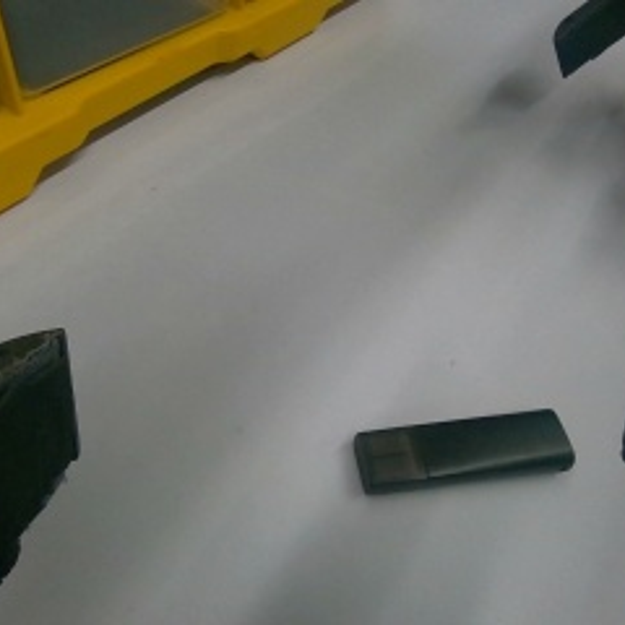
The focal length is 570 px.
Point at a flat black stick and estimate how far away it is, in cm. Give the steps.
Pixel: (464, 451)
Endpoints: (460, 421), (468, 480)
Apparent size = √((468 − 460)² + (480 − 421)²) = 60 px
True size ≈ 1.6 cm
Distance = focal length × true size / apparent size = 570 × 1.6 / 60 = 15.2 cm
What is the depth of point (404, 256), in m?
0.216
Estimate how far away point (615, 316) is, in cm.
21.2
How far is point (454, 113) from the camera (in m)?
0.285
